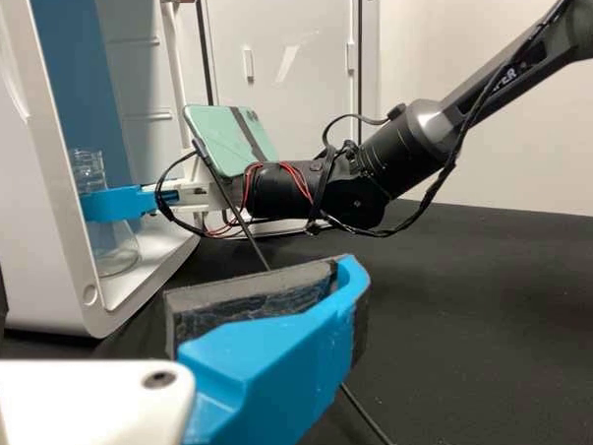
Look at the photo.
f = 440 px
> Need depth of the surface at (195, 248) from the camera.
62.3 centimeters
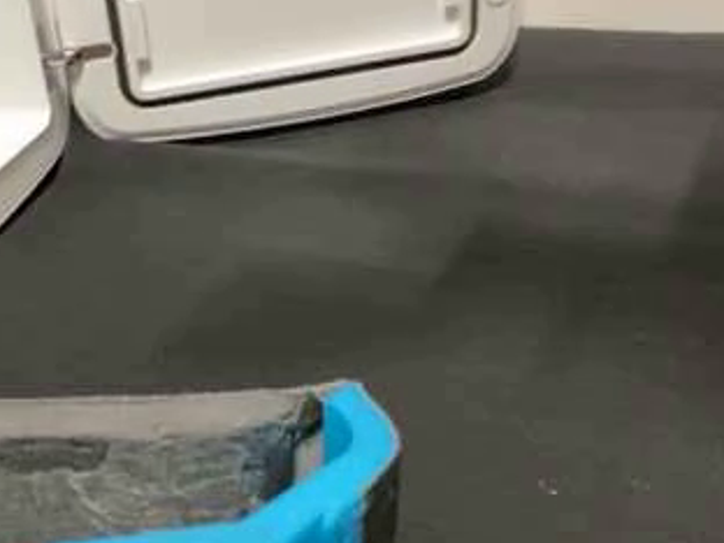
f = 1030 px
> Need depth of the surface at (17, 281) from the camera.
44.5 centimeters
